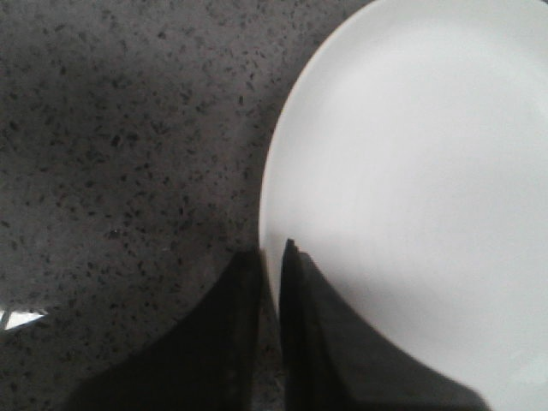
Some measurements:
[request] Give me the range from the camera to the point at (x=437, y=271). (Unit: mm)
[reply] 163 millimeters
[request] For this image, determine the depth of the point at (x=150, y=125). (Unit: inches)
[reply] 5.4 inches
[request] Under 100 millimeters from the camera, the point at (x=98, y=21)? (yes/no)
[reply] no
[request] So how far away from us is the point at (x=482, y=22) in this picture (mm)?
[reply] 170 millimeters
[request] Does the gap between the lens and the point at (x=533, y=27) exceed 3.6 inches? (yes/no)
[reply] yes
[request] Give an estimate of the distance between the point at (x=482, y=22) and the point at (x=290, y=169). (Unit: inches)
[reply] 4.0 inches
